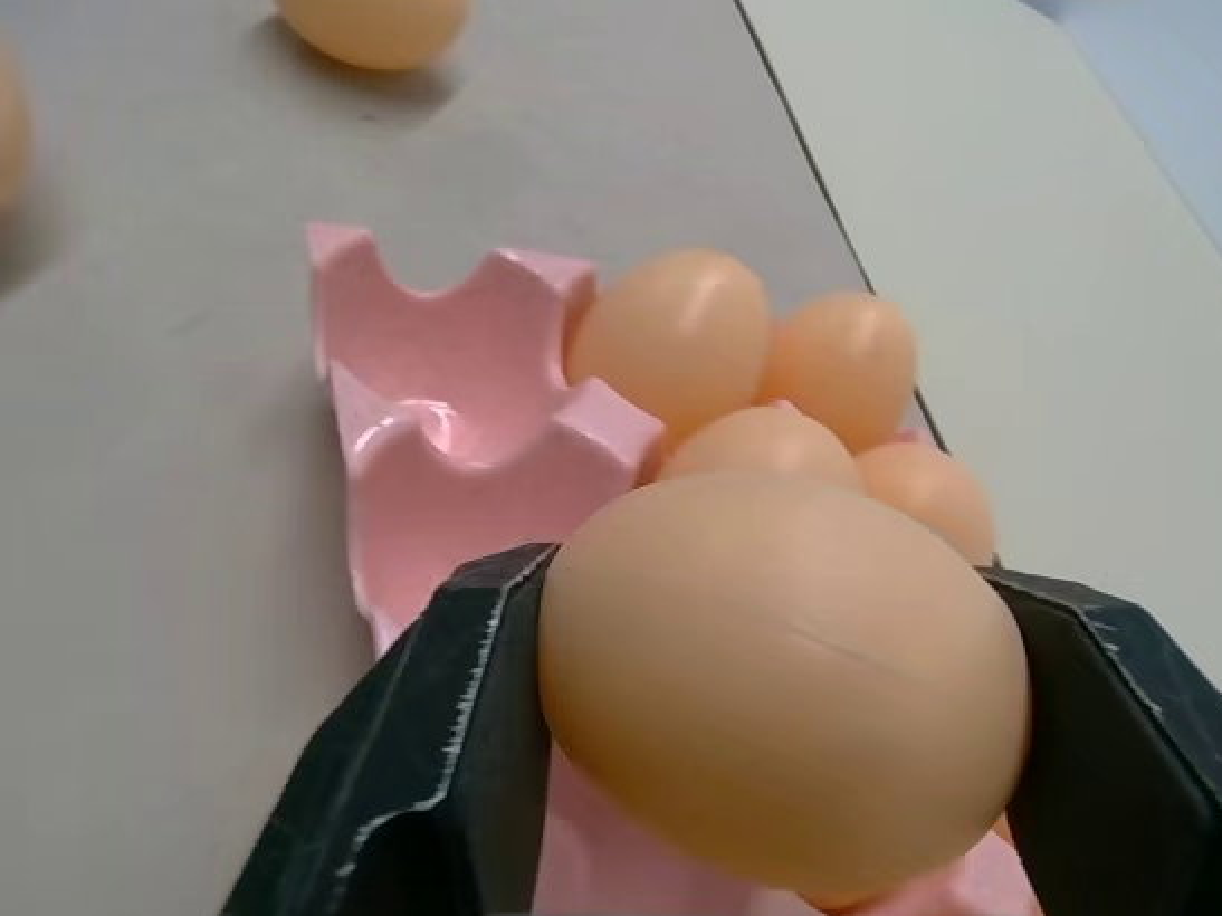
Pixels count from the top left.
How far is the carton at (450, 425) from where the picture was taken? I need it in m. 0.173m.
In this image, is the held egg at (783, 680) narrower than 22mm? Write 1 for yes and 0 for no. 0
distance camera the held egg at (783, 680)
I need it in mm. Maybe 74mm.
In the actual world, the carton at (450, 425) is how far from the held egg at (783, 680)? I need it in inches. That's roughly 4.7in.
